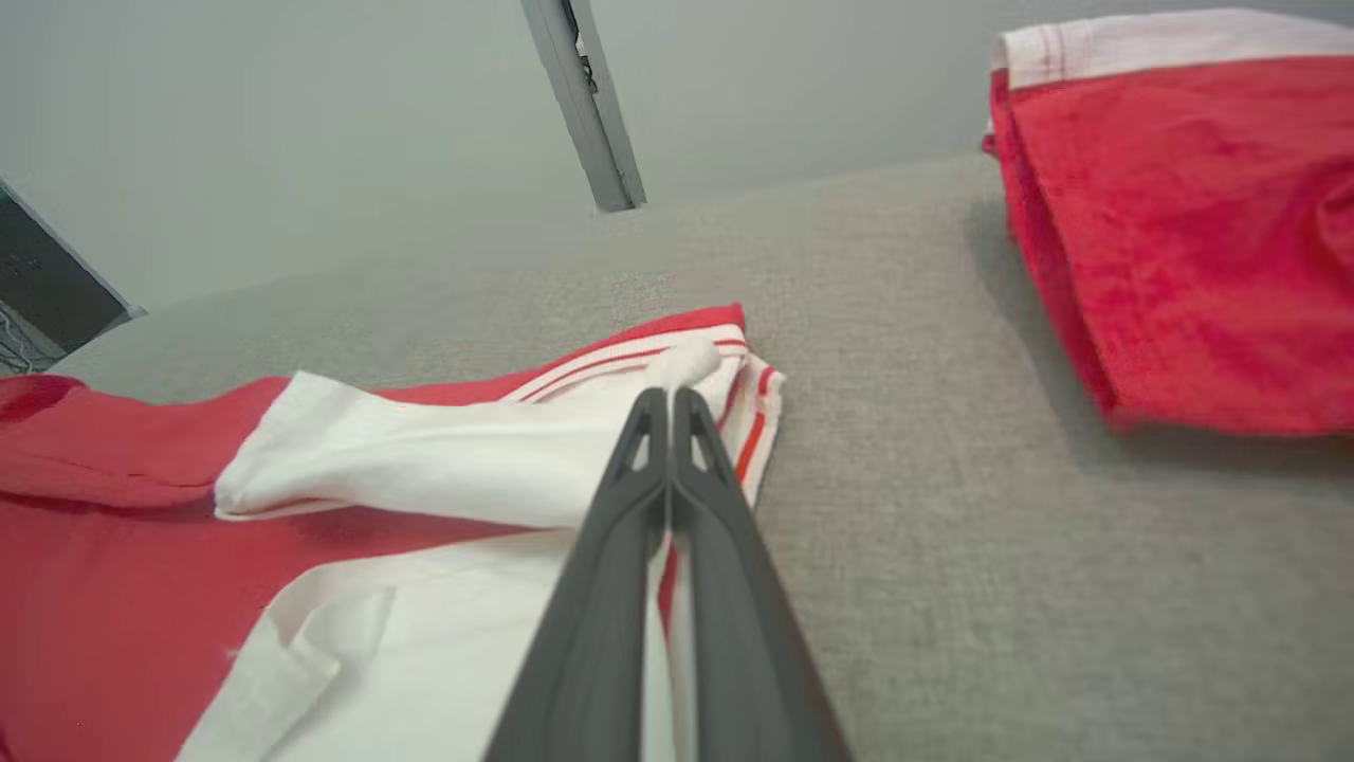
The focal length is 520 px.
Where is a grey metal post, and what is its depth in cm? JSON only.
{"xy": [586, 106], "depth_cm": 56.9}
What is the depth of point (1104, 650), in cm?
9.9
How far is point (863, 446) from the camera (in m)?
0.145
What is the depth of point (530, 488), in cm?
12.0
